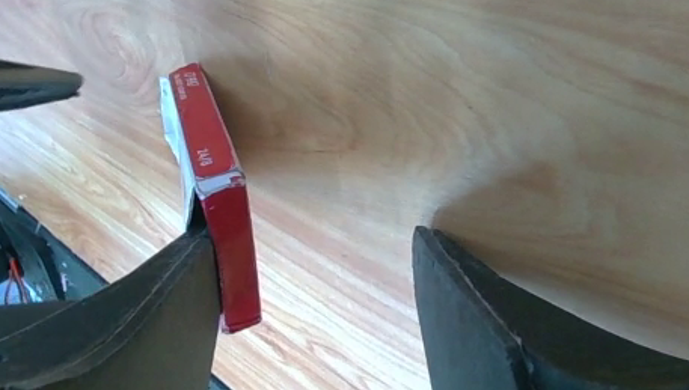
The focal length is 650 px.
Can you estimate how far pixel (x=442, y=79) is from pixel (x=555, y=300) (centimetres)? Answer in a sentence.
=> The real-world distance between pixel (x=555, y=300) and pixel (x=442, y=79) is approximately 5.0 centimetres.
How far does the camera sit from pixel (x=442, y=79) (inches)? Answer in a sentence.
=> The depth of pixel (x=442, y=79) is 5.0 inches.
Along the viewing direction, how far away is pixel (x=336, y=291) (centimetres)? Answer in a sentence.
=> From the lens, pixel (x=336, y=291) is about 19.4 centimetres away.
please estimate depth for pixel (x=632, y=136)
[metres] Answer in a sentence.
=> The camera is separated from pixel (x=632, y=136) by 0.104 metres.
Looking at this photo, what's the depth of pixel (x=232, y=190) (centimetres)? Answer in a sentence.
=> The z-distance from the camera to pixel (x=232, y=190) is 13.7 centimetres.
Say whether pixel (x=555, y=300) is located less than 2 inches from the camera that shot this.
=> no
